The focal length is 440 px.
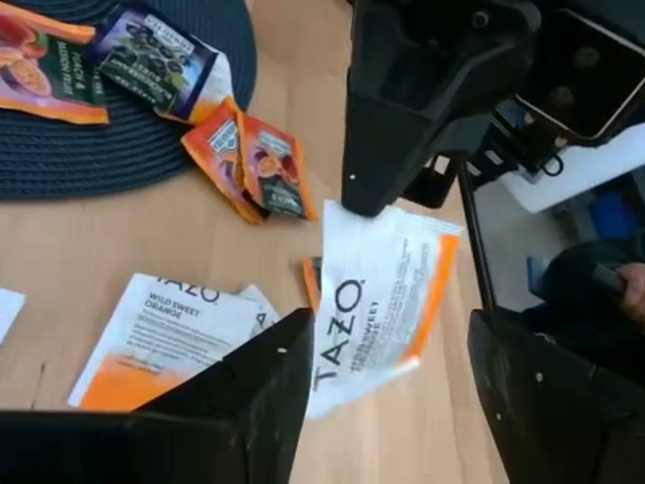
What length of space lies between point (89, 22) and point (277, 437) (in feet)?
0.929

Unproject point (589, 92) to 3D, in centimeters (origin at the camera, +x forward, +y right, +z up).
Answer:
(16.9, 10.8, 6.1)

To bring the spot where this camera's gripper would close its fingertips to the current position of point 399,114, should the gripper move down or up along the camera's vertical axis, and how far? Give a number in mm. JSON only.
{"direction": "up", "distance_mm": 60}

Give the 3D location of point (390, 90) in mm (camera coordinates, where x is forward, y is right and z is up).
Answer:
(140, 22, 49)

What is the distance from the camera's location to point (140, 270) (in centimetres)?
23.0

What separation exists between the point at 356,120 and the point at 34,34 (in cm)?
20.2

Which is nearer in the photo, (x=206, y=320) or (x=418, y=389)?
(x=206, y=320)

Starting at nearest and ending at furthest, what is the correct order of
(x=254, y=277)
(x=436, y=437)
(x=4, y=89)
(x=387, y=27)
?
1. (x=387, y=27)
2. (x=4, y=89)
3. (x=254, y=277)
4. (x=436, y=437)

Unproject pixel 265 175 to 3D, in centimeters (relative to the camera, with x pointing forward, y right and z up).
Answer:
(30.6, -3.9, 4.6)

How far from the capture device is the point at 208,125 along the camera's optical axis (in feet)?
0.941

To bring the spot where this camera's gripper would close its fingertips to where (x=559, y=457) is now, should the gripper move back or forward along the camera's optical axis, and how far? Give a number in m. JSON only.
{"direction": "back", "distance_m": 0.045}

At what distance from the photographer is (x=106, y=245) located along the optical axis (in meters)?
0.223

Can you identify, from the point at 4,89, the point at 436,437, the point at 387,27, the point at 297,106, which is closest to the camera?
the point at 387,27

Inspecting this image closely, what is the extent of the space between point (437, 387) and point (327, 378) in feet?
0.845

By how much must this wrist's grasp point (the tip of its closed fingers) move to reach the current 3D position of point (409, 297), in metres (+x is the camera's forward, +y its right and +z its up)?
(0.045, 0.015, 0.000)

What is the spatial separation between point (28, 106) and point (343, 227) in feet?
0.601

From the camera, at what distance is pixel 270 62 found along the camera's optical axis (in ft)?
1.275

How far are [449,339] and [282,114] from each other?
0.257 m

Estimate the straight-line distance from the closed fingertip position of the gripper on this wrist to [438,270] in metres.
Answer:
0.059

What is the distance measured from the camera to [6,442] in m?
0.037

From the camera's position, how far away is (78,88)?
0.240 m

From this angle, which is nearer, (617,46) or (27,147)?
(617,46)

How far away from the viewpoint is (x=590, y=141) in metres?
0.182

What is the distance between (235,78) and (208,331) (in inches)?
8.01

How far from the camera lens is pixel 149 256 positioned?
0.237 metres

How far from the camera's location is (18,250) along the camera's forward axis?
19.6cm
